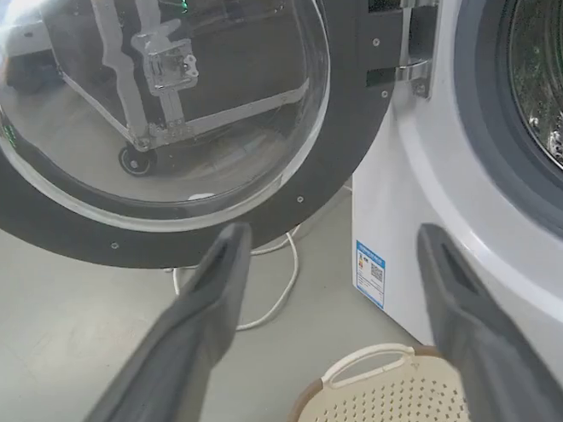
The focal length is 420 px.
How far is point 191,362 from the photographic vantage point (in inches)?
3.02

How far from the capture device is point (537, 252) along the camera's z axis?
16.27 inches

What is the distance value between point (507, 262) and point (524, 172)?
10.5cm

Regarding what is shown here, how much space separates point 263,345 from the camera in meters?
0.708

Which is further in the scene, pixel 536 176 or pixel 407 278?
pixel 407 278

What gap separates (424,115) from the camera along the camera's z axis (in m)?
0.482

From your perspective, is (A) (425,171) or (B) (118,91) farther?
(A) (425,171)

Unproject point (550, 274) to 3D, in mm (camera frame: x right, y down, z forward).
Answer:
(280, 67, 409)

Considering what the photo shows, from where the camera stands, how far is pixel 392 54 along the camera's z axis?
1.395 feet

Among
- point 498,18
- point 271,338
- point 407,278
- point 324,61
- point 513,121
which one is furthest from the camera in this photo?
point 271,338

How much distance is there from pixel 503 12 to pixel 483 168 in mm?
157

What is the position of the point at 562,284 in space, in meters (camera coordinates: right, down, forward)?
(0.287, 0.075, 0.399)

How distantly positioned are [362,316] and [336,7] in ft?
1.704

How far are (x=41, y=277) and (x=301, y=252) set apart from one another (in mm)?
542

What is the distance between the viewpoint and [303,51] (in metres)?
0.333

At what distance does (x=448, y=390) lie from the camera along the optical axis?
492 mm

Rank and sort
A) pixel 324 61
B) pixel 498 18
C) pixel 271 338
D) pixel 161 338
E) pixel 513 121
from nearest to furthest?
pixel 161 338 → pixel 324 61 → pixel 498 18 → pixel 513 121 → pixel 271 338

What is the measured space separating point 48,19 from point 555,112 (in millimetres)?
706

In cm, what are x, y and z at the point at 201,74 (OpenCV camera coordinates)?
(-6.3, -10.8, 33.8)

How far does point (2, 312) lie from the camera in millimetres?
826

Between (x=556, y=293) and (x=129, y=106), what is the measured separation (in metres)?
0.447

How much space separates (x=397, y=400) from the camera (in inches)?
20.46

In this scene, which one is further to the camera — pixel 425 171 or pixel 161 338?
pixel 425 171
